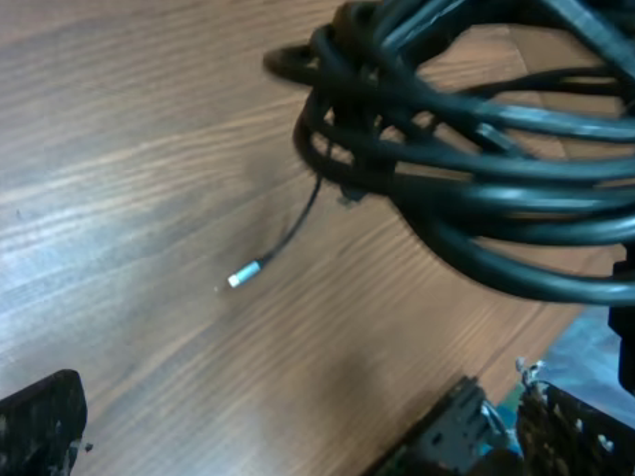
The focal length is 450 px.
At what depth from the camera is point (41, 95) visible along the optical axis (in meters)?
0.348

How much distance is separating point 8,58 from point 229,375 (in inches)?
12.21

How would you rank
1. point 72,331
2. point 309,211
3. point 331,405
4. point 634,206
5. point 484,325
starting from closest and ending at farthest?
1. point 634,206
2. point 72,331
3. point 331,405
4. point 309,211
5. point 484,325

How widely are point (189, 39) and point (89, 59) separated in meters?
0.096

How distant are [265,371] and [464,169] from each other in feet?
1.164

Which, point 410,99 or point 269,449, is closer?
point 410,99

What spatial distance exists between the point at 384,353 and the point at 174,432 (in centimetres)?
22.1

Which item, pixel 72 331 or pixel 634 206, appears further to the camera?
pixel 72 331

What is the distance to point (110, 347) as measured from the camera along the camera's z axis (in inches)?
13.33

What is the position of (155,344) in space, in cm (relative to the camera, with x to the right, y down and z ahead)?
(-13.1, 8.6, 35.6)

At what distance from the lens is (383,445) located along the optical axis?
0.446m

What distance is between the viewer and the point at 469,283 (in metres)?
0.551

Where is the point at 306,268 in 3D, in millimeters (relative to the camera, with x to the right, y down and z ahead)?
(-11, 30, 440)

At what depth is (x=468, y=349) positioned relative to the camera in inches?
20.85

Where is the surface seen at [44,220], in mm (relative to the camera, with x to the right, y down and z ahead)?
(-207, -14, 332)

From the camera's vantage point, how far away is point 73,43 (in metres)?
0.368

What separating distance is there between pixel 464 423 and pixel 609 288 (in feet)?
1.472

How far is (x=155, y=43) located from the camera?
40.6 centimetres

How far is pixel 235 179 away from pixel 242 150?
31 mm

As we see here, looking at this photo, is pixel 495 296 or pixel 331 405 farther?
pixel 495 296

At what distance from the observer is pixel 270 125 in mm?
451

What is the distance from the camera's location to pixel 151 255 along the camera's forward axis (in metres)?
0.368

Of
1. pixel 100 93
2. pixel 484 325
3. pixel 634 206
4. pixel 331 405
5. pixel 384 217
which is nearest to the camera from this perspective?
pixel 634 206
